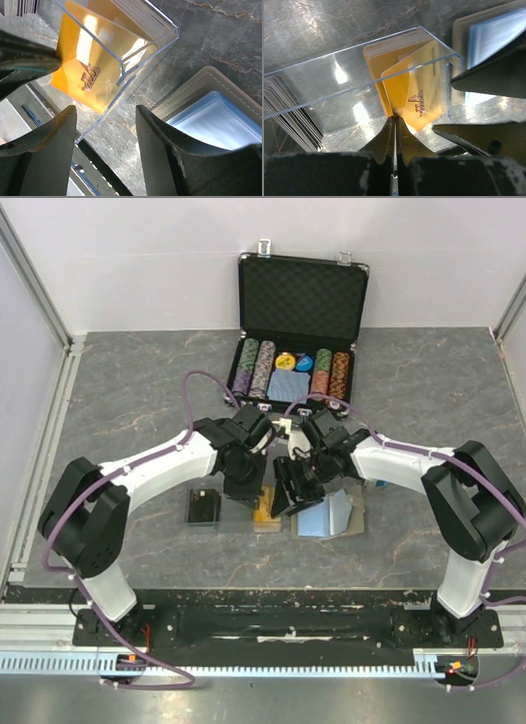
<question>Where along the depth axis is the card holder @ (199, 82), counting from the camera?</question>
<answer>4.9in, roughly.</answer>
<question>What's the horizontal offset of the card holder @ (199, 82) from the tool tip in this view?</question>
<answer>2.3in right, approximately.</answer>
